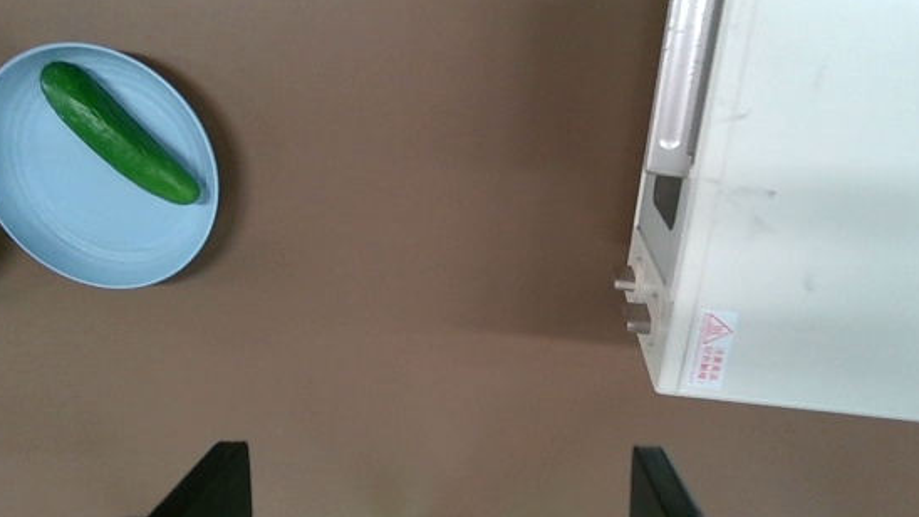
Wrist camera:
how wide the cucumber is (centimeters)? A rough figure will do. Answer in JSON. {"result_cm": 4}
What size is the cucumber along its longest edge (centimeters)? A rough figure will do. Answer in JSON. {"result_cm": 16}
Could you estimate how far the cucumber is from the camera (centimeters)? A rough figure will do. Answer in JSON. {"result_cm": 55}
